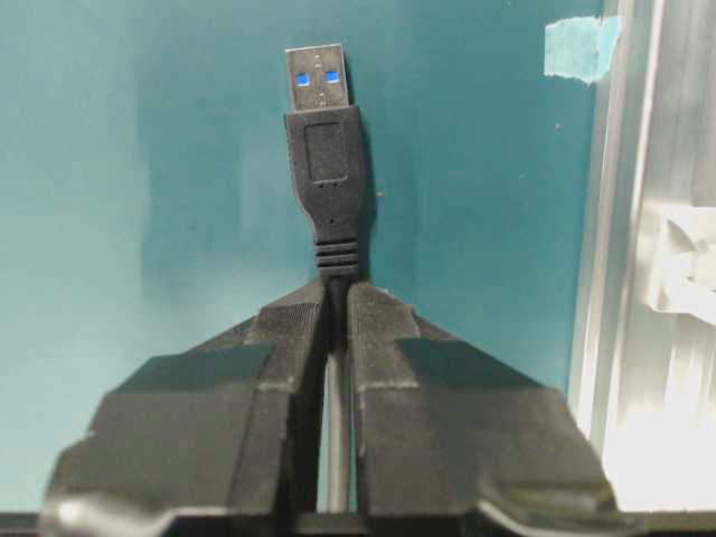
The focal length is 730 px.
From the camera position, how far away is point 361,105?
15.1cm

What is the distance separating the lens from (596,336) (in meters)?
0.152

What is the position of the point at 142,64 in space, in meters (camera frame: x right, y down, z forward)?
(-0.043, -0.043, 0.147)

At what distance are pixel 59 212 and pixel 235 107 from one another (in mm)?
45

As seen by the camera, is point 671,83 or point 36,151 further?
point 36,151

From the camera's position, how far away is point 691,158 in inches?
5.15

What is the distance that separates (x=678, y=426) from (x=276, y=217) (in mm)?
95

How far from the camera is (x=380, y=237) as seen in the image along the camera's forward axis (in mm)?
161

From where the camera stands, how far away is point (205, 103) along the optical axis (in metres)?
0.150

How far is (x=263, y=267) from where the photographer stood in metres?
0.163

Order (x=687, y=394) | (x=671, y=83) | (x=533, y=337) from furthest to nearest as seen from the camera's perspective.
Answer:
(x=533, y=337)
(x=687, y=394)
(x=671, y=83)

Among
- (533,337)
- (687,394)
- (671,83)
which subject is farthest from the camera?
(533,337)

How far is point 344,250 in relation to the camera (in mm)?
164

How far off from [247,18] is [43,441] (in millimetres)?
111

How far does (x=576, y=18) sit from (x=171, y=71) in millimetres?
82

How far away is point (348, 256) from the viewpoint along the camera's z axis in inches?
6.46

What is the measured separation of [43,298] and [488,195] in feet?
0.335

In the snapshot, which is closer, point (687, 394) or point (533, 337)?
point (687, 394)

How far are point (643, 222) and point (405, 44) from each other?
58 mm

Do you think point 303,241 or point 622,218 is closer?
point 622,218

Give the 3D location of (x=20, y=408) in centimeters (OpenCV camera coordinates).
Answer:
(-8.0, 3.1, 17.4)

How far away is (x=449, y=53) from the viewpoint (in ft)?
0.485

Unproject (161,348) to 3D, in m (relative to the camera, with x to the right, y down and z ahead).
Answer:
(-0.045, 0.016, 0.169)
